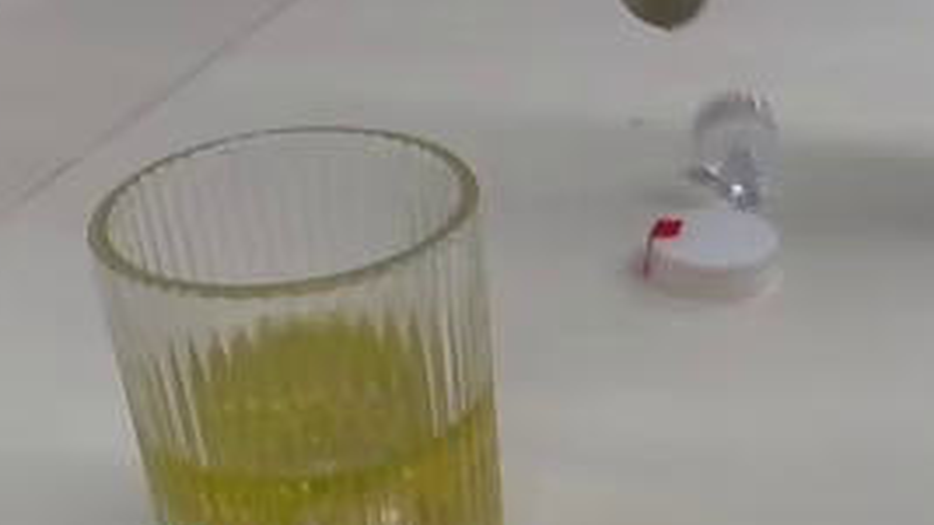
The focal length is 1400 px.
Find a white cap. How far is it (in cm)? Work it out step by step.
Pixel: (704, 253)
Endpoints: (648, 252), (778, 252)
Size in pixels = 778 - 648 = 130 px
Real size ~ 3.7 cm
Depth = focal length * real size / size in pixels = 1400 * 3.7 / 130 = 39.8 cm
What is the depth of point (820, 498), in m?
0.320
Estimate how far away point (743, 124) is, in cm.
44.8
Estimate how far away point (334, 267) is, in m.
0.284
